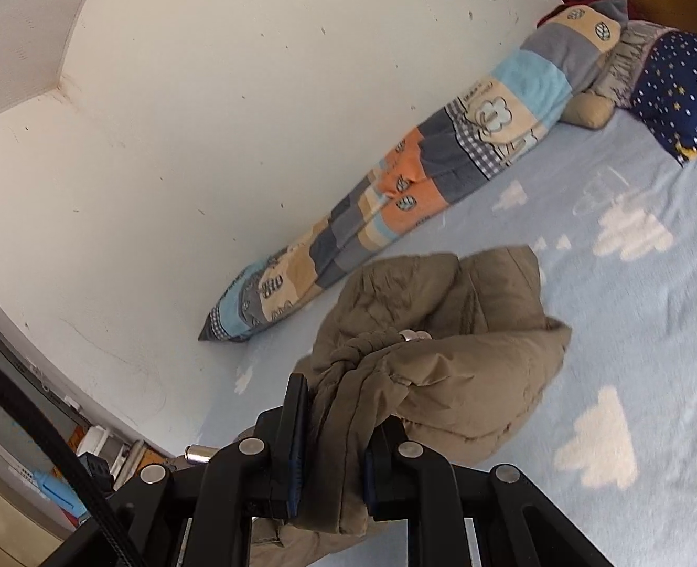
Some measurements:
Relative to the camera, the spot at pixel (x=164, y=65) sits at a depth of 1019 mm.
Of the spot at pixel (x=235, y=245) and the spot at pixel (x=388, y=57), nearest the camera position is the spot at pixel (x=388, y=57).
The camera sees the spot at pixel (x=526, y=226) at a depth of 503 mm.
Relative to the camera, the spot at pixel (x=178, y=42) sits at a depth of 948 mm.
